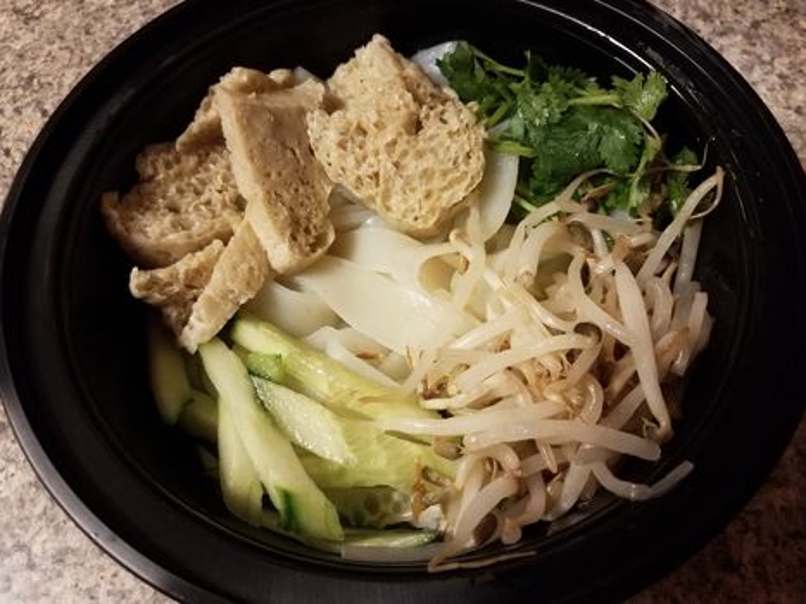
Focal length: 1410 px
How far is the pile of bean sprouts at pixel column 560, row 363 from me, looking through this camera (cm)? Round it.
approximately 31 cm

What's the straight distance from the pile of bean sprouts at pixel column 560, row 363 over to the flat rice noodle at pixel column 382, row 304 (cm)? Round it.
approximately 5 cm

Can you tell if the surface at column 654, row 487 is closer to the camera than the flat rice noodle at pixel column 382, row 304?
yes

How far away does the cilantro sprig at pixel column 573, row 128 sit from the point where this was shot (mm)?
approximately 345 mm

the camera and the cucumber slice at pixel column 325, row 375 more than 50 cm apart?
no

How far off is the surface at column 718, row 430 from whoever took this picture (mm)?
approximately 292 mm

